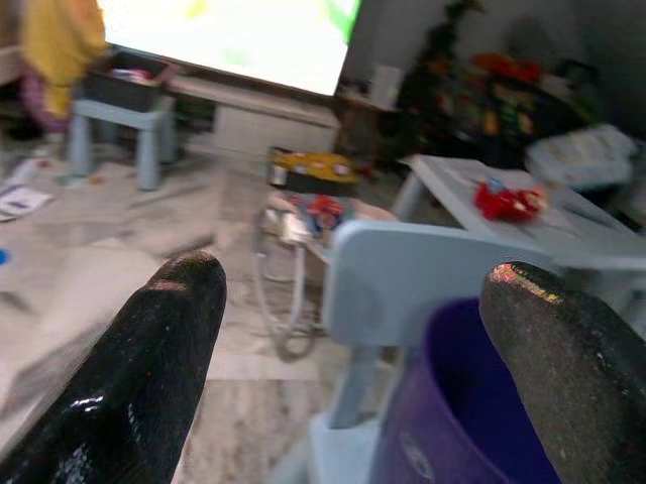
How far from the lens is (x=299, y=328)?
3.931ft

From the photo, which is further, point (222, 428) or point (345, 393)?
point (222, 428)

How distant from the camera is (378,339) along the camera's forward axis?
60.4 cm

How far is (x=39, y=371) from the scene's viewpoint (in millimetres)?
901

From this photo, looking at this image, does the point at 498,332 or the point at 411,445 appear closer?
the point at 498,332

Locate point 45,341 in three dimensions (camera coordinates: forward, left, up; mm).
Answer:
(957, 648, -242)

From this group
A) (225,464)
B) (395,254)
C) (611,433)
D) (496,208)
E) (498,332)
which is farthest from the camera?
(496,208)

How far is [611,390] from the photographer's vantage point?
0.06 metres

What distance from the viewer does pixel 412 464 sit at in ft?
1.44

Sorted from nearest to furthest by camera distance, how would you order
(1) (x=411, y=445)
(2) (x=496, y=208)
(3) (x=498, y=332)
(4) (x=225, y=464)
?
1. (3) (x=498, y=332)
2. (1) (x=411, y=445)
3. (4) (x=225, y=464)
4. (2) (x=496, y=208)

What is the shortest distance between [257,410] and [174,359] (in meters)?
0.99

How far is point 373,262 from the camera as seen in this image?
0.55 m

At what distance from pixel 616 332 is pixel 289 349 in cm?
111.3

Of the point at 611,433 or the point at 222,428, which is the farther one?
the point at 222,428

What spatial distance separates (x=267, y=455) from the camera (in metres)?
0.90

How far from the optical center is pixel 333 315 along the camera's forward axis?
0.57 metres

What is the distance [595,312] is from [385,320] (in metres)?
0.53

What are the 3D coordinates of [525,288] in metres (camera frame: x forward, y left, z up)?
(0.086, -0.042, -0.011)

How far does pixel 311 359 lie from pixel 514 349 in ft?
3.56

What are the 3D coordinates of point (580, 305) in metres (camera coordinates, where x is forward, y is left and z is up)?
(0.074, -0.046, -0.012)

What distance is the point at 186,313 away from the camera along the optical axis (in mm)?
73

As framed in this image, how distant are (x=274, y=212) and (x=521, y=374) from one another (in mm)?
1256

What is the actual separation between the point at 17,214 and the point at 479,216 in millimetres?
1363
